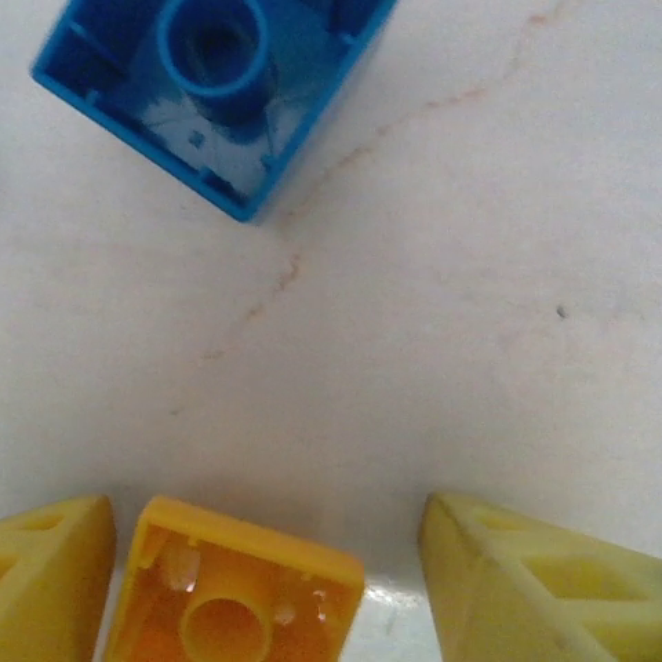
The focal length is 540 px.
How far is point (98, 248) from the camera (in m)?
0.090
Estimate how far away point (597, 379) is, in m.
0.087
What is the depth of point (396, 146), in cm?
8.4
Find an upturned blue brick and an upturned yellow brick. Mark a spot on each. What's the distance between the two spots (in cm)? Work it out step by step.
Upturned blue brick: pixel (217, 95), depth ≈ 6.4 cm
Upturned yellow brick: pixel (244, 590), depth ≈ 7.6 cm
Offset in the image plane ≈ 6.4 cm
Depth offset = 7.6 - 6.4 = 1.2 cm
Total distance = √(offset in the image plane² + depth offset²) = √(6.4² + 1.2²) = 6.5 cm
